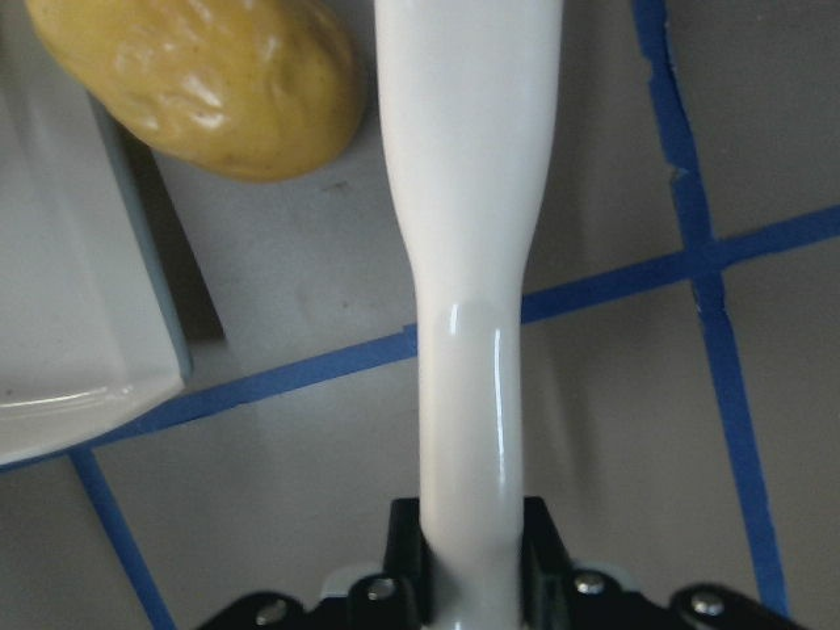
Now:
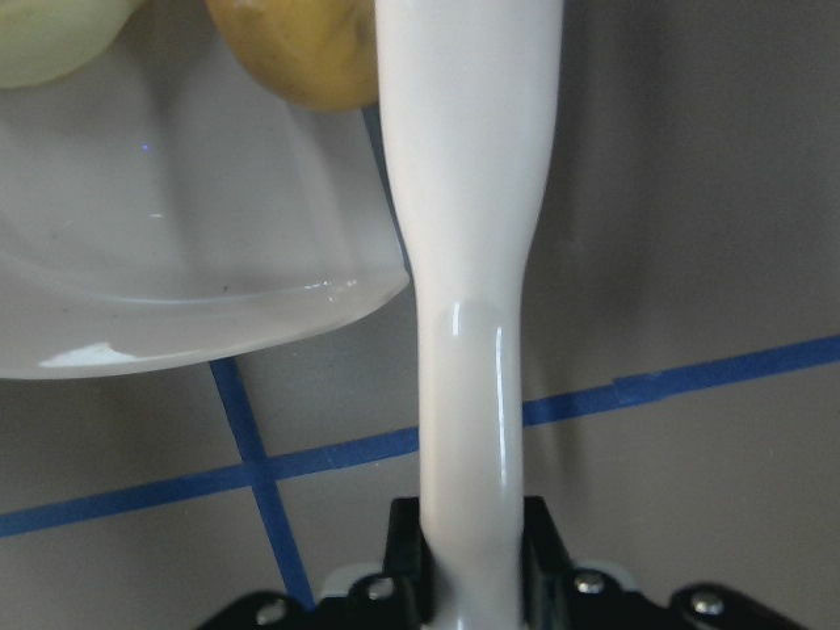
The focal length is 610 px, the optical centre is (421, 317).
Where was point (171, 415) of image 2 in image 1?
out of view
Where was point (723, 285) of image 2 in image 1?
hidden
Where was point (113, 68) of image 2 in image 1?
out of view
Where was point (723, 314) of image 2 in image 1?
hidden
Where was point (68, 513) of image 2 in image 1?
out of view
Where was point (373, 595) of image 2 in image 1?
on the gripper
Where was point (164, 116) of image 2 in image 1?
out of view
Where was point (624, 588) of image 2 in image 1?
on the gripper
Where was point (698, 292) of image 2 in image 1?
hidden
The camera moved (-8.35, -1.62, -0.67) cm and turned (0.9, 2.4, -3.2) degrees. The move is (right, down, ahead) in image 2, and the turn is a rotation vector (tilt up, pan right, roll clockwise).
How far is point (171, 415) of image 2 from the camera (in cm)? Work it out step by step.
Match in image 1: out of view, so can't triangulate
Depth by eye ~ 22.8 cm
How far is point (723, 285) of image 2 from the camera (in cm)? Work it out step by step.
Match in image 1: hidden, so can't triangulate
Depth by eye ~ 20.7 cm
